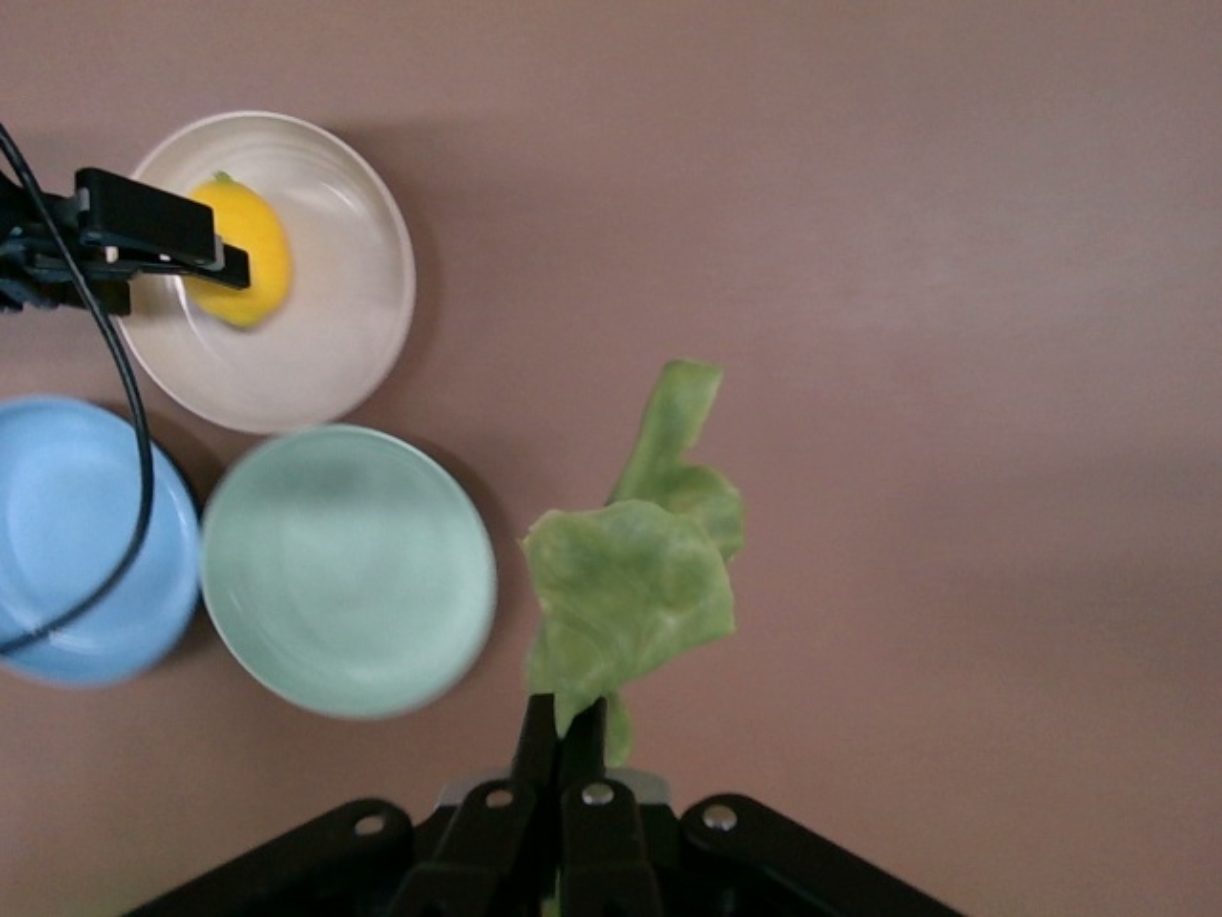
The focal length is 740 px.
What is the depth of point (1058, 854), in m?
0.51
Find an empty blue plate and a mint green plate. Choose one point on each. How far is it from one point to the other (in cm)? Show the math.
Empty blue plate: at (69, 535), depth ~ 51.2 cm
Mint green plate: at (346, 572), depth ~ 50.1 cm
Difference in the image plane ~ 20.1 cm
Depth difference = 51.2 - 50.1 = 1.1 cm
Total distance = sqrt(difference in the image plane**2 + depth difference**2) = sqrt(20.1**2 + 1.1**2) = 20.1 cm
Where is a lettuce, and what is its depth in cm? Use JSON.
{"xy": [629, 574], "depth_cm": 14.1}
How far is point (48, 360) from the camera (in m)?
0.50
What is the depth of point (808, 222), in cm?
45.8
